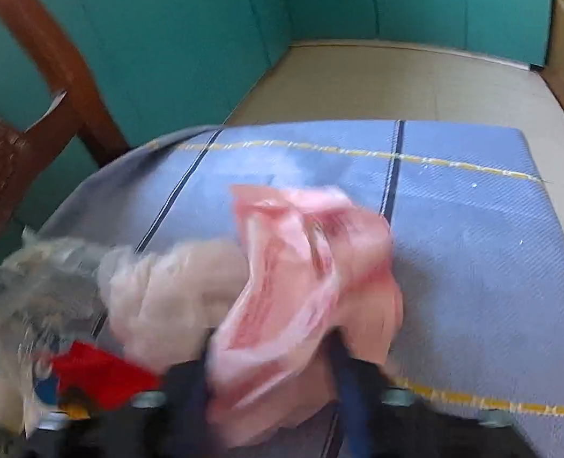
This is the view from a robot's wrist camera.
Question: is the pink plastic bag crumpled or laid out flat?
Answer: it's crumpled up.

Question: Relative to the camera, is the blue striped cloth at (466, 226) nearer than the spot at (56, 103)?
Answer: yep

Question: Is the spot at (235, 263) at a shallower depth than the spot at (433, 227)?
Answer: yep

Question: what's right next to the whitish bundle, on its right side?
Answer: a pink plastic bag is right next to it.

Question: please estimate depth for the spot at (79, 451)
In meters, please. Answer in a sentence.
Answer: The spot at (79, 451) lies at roughly 0.057 m from the camera.

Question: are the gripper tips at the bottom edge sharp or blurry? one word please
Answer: blurry

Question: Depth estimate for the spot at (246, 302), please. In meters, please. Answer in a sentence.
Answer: In this image, the depth of the spot at (246, 302) is roughly 0.110 m.

